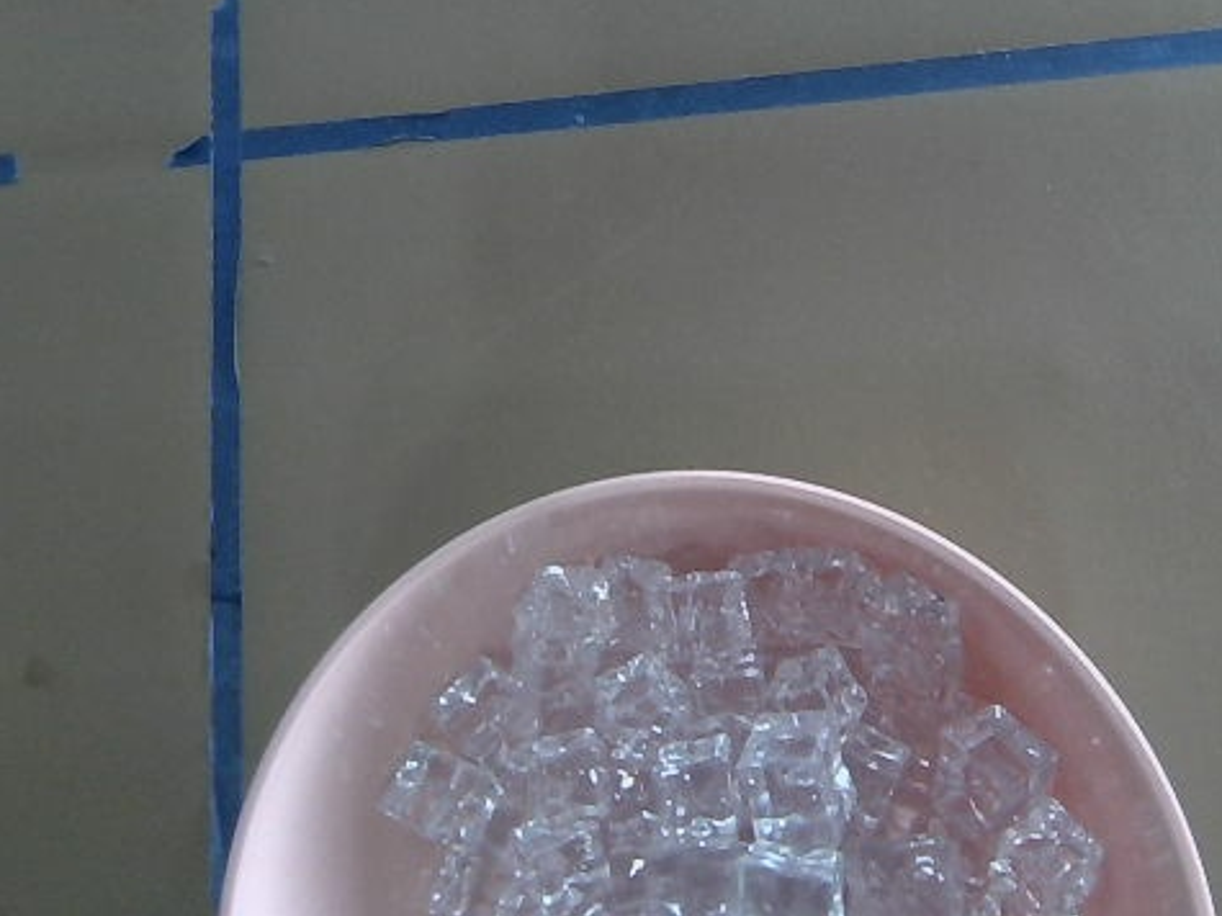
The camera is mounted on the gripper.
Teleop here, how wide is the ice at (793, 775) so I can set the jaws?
About 2.6 cm
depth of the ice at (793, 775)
About 28.4 cm
